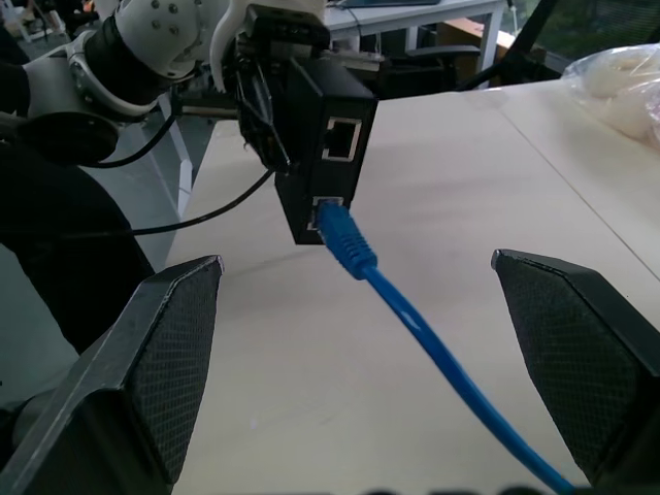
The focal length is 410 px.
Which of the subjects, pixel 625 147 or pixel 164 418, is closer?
pixel 164 418

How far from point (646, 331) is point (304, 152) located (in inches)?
4.48

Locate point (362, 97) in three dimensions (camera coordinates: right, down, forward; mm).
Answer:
(13, -50, 135)

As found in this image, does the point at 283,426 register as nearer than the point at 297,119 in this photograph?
No

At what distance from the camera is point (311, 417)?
0.818 feet

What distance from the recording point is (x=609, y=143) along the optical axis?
46.0 centimetres

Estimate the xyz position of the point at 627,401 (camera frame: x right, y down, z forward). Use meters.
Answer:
(0.045, 0.023, 0.059)

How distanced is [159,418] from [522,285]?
7.7 centimetres

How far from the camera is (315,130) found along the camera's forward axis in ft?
0.457

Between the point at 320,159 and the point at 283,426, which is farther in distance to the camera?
the point at 283,426

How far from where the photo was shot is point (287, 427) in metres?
0.247

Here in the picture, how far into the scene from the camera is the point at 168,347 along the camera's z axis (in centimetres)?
6.8

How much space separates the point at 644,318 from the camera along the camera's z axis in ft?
0.211

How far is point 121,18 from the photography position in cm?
23.7

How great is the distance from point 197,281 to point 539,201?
1.300ft

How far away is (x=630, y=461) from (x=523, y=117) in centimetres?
55.6

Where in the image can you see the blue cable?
[413, 320]

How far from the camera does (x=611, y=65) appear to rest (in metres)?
0.509
